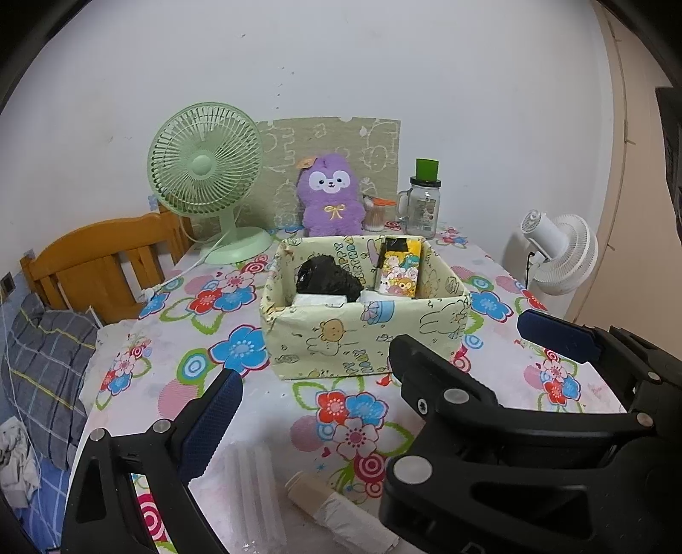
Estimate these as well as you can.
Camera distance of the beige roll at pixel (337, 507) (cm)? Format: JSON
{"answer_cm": 15.0}
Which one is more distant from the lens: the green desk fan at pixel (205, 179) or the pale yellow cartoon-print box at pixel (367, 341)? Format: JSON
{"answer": "green desk fan"}
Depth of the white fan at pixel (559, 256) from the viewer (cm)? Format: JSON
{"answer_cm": 60.7}
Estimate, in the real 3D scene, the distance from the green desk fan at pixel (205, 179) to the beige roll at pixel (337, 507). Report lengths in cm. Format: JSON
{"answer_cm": 47.5}
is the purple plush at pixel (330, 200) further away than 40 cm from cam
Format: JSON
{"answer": true}
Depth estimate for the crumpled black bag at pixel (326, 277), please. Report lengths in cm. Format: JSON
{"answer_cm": 28.3}
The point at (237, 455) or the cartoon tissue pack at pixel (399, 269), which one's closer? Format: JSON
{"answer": "point at (237, 455)"}
